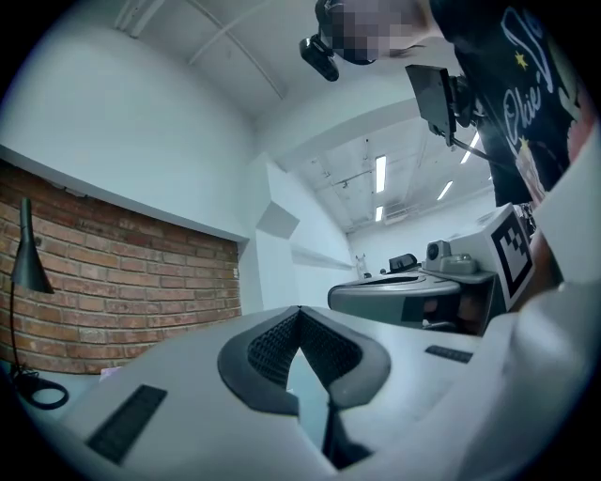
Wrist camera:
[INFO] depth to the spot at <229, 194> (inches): 34.2
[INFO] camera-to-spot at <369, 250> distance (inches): 213.4
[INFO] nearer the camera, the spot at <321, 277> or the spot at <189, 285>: spot at <189, 285>
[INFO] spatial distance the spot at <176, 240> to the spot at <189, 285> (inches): 9.2
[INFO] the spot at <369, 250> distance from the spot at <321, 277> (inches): 157.9
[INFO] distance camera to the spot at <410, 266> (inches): 55.0
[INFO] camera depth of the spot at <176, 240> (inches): 23.1
